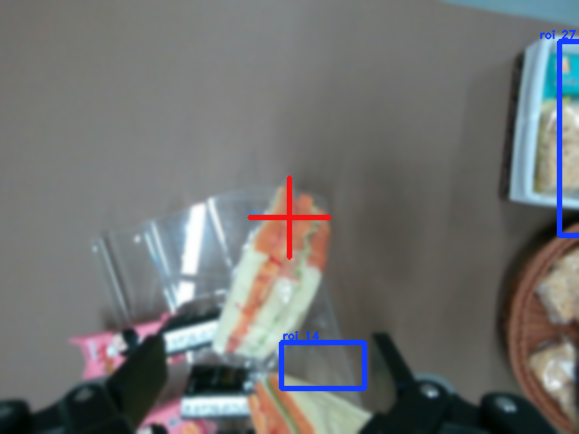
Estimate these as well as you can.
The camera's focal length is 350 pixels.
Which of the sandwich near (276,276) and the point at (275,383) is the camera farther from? The point at (275,383)
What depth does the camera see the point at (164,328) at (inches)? 12.4 in
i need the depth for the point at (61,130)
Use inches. 17.1 in
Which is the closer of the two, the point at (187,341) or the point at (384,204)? The point at (187,341)
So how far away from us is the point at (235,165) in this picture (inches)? 17.8 in
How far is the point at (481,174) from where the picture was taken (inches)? 18.8 in
